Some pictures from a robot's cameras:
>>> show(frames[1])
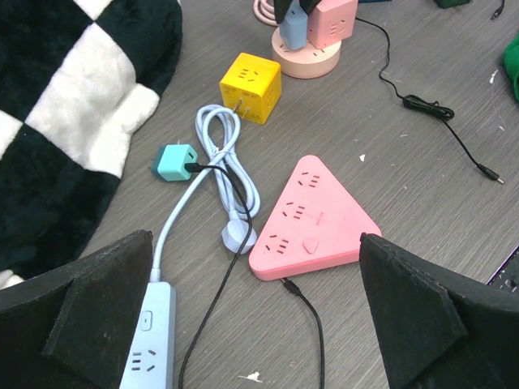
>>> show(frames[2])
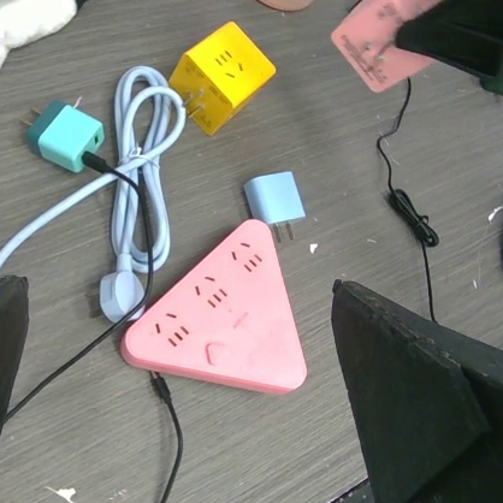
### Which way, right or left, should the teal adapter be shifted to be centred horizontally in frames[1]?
right

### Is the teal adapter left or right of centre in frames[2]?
left

